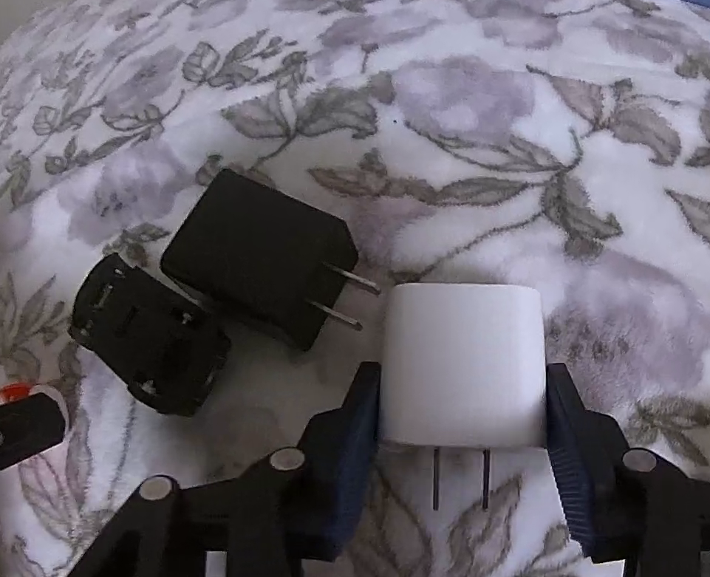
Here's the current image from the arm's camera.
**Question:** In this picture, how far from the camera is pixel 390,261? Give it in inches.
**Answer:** 5.9 inches

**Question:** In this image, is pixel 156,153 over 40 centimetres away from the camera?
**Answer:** No

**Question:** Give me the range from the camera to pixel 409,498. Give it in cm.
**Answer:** 11.8 centimetres

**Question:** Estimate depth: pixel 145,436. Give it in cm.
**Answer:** 14.3 centimetres

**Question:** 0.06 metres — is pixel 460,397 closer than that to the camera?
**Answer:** No

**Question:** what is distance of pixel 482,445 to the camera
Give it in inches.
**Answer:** 3.9 inches

